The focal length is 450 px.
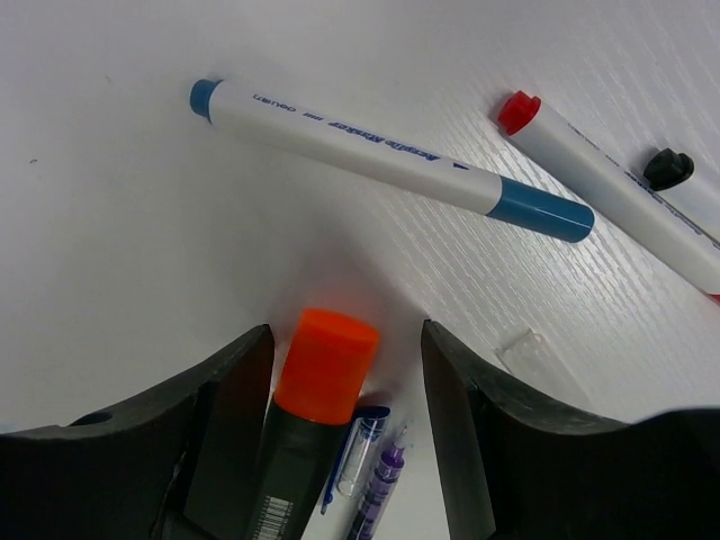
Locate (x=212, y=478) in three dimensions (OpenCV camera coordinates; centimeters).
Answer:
(-2.9, 4.0, 8.6)

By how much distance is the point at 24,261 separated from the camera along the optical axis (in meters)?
0.15

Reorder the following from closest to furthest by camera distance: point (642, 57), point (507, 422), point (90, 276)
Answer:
1. point (507, 422)
2. point (642, 57)
3. point (90, 276)

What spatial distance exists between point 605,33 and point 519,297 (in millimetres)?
82

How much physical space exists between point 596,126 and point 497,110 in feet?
0.10

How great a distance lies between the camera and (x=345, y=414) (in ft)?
0.47

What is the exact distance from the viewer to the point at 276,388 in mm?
144

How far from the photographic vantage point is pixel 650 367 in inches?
6.06

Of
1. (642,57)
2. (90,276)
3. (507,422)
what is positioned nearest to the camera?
(507,422)

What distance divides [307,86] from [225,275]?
6.5cm

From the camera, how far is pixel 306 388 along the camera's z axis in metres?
0.14

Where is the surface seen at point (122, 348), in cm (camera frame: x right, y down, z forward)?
(-8.4, 2.6, 15.5)

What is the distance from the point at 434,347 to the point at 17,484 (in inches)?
3.61

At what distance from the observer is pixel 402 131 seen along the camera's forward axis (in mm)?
134

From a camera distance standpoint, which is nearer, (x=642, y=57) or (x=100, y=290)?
(x=642, y=57)

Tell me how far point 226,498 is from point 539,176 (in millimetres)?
122

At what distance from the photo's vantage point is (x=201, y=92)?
4.81 inches

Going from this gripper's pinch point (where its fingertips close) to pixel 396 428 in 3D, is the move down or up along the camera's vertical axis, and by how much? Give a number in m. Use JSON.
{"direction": "down", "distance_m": 0.037}

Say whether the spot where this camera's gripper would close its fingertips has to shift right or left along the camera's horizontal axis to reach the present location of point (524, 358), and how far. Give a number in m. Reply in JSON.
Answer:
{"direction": "right", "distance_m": 0.062}

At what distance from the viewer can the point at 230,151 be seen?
136 mm

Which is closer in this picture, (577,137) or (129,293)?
(577,137)

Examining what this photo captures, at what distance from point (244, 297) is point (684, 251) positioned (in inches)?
5.56

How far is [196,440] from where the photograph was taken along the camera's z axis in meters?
0.08

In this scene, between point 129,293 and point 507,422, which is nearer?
point 507,422

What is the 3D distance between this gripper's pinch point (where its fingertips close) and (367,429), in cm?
3.7

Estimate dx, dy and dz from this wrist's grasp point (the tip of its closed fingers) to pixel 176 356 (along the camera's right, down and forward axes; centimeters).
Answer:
(-6.0, 1.0, 0.6)

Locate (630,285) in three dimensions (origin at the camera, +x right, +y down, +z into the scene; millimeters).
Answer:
(89, 4, 146)
